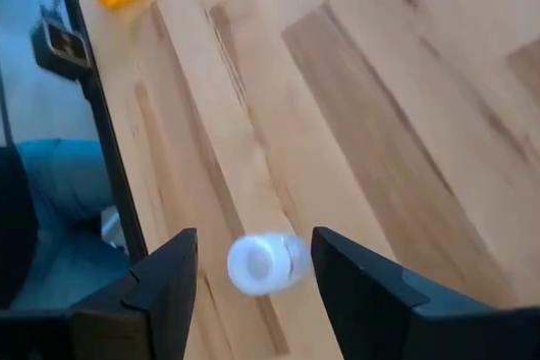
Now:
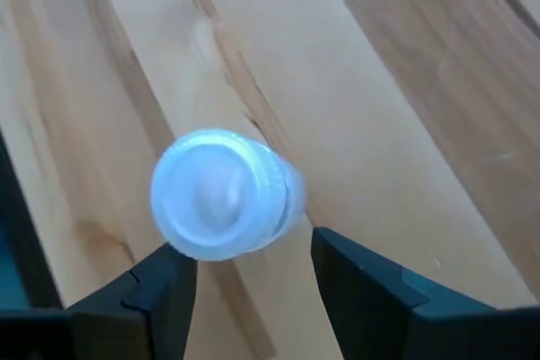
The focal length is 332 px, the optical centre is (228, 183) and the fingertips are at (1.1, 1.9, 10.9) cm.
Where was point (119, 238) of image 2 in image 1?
[204, 280]
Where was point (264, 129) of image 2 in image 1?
[290, 215]
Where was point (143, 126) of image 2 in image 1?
[222, 213]
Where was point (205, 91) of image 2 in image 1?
[259, 193]
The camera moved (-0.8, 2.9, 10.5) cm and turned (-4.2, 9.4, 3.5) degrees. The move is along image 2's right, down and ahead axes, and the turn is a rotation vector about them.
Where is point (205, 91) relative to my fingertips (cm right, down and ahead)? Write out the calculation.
Match in image 1: (259, 193)
Lens distortion: small
With the camera's turn undone = (259, 193) rotated by (4.2, -9.4, -3.5) degrees = (204, 168)
Parallax in y = 168 - 91 = 77 px
Pixels from centre = 168 - 183 = -15 px
Depth = (focal length * move down - pixels from centre * move ahead) / parallax = (332 * 2.9 - (-15) * 10.5) / 77 = (962.8 - (-157.5)) / 77 = 1120.3 / 77 = 14.5 cm
Right of the camera = (x - centre x) * depth / focal length = (205 - 228) * 14.5 / 332 = -1.0 cm
Down from the camera = (y - centre y) * depth / focal length = (91 - 183) * 14.5 / 332 = -4.0 cm
Offset = (right, down, depth) - fingertips = (-1.0, -4.0, 14.5) - (1.1, 1.9, 10.9) = (-2.1, -5.9, 3.6) cm
Between the fingers? no
